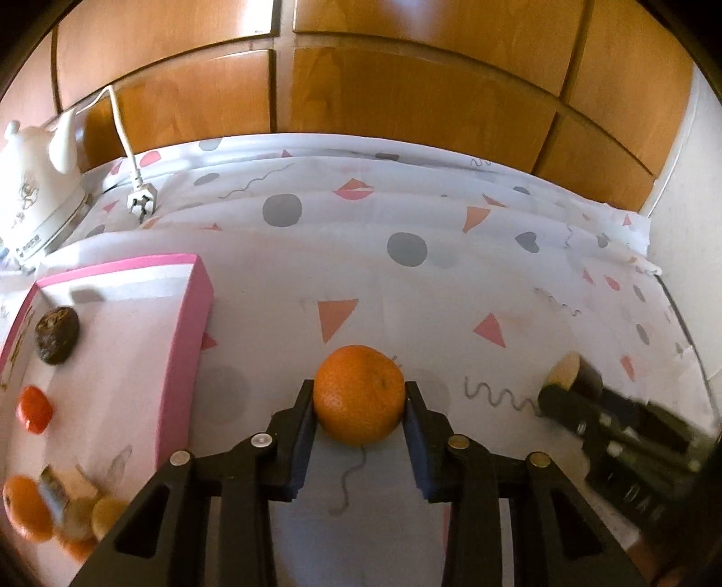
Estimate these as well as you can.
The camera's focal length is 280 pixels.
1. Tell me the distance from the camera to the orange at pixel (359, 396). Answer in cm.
~9.5 cm
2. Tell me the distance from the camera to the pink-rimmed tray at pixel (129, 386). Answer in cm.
~10.8 cm
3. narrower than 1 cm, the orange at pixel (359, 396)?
no
